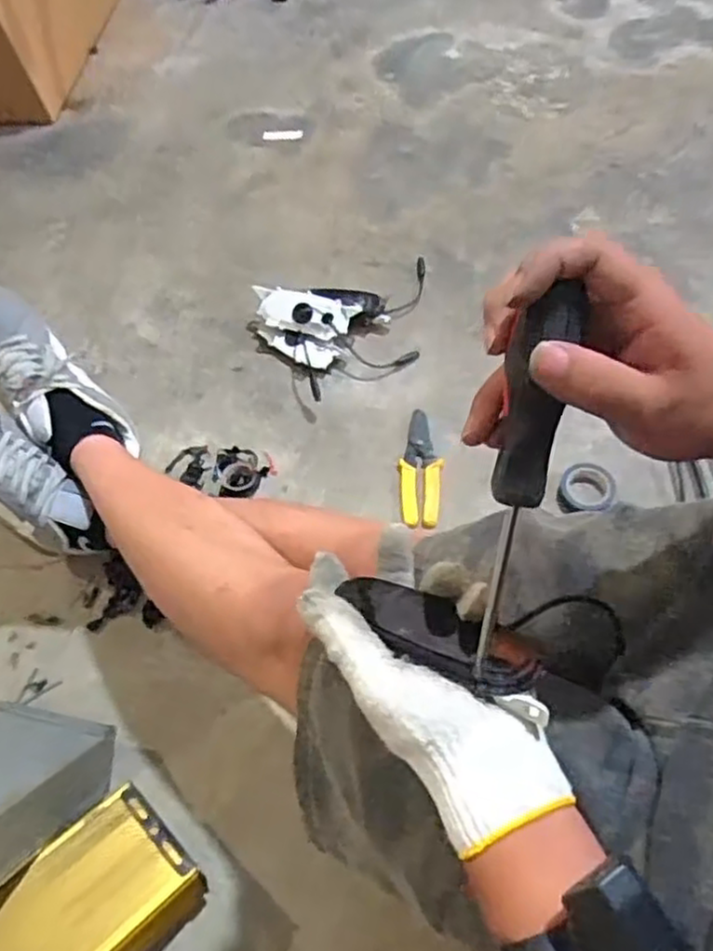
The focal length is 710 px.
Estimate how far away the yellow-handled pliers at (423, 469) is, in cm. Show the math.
Edges: (421, 410), (413, 528)
Physical size across the view ~ 14.6 cm
Size in pixels = sqrt((421 - 413)**2 + (528 - 410)**2) = 118 px
Distance = focal length * physical size / size in pixels = 710 * 14.6 / 118 = 87.8 cm
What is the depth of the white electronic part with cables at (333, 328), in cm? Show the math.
Edges: (248, 325), (422, 293)
Physical size across the view ~ 23.9 cm
Size in pixels = sqrt((422 - 248)**2 + (325 - 293)**2) = 177 px
Distance = focal length * physical size / size in pixels = 710 * 23.9 / 177 = 95.9 cm
